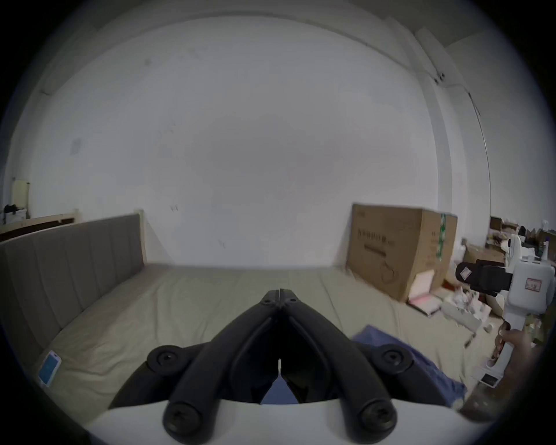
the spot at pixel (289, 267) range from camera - 1122 mm
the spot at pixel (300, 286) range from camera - 854 mm
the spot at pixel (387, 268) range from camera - 782 mm
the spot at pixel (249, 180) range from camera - 1008 mm
